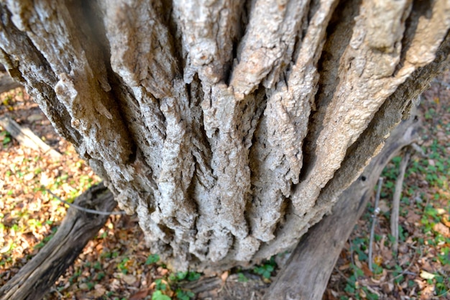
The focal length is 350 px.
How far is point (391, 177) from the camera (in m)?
1.611
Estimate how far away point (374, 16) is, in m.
0.543
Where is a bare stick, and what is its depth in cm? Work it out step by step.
Position in the image: (397, 200)
Edges: (394, 251), (406, 150)
Size in the image = √((406 − 394)² + (251 − 150)²) = 102 px
Real size ≈ 42.0 cm
Distance from the camera = focal length × real size ÷ size in the image = 350 × 42.0 ÷ 102 = 144.1 cm
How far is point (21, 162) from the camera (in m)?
1.541
